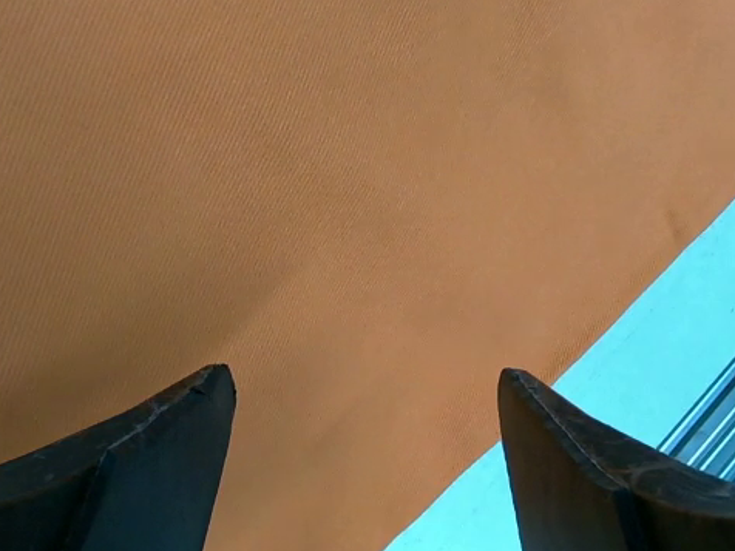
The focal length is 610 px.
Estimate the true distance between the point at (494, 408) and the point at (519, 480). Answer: 14.9 centimeters
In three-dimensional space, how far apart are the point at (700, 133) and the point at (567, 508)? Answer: 25.3 centimeters
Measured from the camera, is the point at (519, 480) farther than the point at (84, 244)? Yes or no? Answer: no
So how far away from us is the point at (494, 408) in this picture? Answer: 27.0 centimeters
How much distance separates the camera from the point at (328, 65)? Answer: 19.1 centimeters
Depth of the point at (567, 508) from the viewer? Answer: 9.0 centimeters
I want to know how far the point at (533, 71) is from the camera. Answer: 22.9 centimeters
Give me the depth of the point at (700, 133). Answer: 28.4 centimeters
